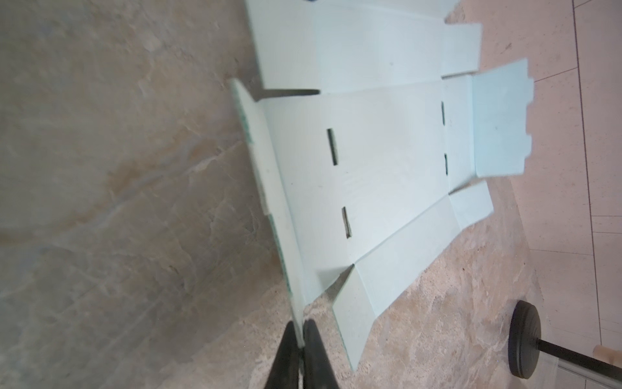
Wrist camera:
<question>Who's farther from the camera here, the point at <526, 265> or the point at <432, 350>?</question>
<answer>The point at <526, 265></answer>
<question>Identify the one closer to the camera: the point at <189, 301> or the point at <489, 92>.</question>
<answer>The point at <189, 301></answer>
<question>Give me the depth of the point at <97, 224>. Roughly is fine.</question>
<answer>78 mm</answer>
<question>How far apart are the point at <489, 92> and the point at <88, 212> in real space, point to point? Roughly is fine.</question>
<answer>326 mm</answer>
<question>Can you estimate how far the point at <526, 265> is from the point at <189, 301>? Roughly is fine.</question>
<answer>564 mm</answer>
